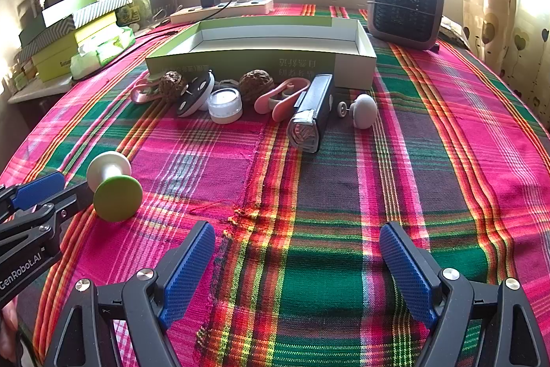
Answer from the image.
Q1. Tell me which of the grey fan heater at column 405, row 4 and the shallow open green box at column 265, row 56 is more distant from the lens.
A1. The grey fan heater.

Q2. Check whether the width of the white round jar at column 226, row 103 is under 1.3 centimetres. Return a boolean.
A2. False

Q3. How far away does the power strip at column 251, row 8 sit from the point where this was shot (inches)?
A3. 17.8 inches.

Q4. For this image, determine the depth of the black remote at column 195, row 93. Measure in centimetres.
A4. 18.2 centimetres.

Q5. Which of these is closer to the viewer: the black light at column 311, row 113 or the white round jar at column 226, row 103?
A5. The black light.

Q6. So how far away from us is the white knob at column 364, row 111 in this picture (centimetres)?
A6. 17.0 centimetres.

